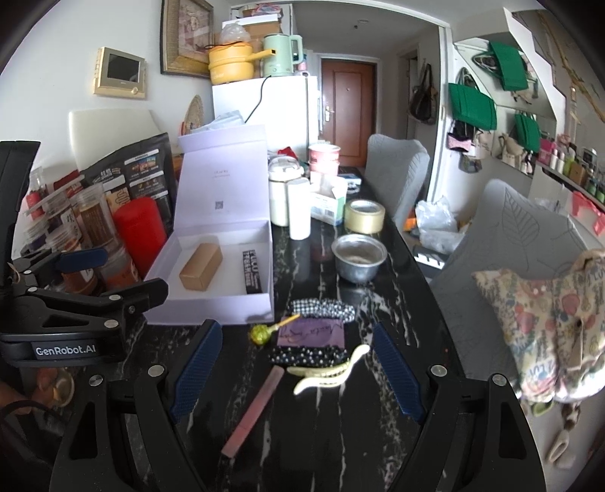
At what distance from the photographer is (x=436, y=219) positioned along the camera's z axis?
1757mm

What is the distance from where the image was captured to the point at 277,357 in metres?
0.269

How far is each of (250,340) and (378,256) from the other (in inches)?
10.48

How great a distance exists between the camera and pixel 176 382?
0.218 ft

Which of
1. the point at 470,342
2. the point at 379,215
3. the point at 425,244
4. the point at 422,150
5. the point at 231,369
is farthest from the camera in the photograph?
the point at 425,244

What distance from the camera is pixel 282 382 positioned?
0.264 metres

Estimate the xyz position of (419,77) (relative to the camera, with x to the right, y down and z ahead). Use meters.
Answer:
(1.218, -1.812, 1.562)

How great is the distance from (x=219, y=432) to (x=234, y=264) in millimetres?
318

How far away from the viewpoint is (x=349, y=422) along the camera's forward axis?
0.216 m

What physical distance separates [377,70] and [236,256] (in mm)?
3874

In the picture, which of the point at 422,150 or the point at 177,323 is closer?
the point at 177,323

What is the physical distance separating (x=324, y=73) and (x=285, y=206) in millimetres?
3708

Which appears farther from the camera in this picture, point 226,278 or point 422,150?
point 422,150

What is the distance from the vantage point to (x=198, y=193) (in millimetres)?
492

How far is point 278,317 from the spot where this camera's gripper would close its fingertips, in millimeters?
231

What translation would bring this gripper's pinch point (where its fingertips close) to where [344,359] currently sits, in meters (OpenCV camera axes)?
(0.057, 0.087, 0.134)

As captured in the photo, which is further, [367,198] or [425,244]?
[425,244]

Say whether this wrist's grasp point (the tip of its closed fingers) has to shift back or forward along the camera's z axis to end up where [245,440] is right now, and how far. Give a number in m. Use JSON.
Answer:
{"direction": "forward", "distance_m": 0.070}

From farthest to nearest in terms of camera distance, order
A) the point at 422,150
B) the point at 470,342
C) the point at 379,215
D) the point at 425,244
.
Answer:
the point at 425,244 → the point at 422,150 → the point at 379,215 → the point at 470,342

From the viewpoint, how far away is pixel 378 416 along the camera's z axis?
217 millimetres

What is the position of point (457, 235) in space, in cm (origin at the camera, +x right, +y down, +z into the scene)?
(127.7, -18.4, 154.0)

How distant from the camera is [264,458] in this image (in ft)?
0.597

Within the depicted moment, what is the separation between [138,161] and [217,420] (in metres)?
0.523

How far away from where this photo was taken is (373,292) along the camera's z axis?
38.8cm

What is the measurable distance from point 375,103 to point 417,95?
171.9 cm

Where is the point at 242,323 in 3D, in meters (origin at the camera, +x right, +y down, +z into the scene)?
(-0.084, 0.099, 0.341)

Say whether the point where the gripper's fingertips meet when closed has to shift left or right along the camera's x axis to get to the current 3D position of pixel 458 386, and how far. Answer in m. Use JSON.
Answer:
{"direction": "right", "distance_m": 0.058}
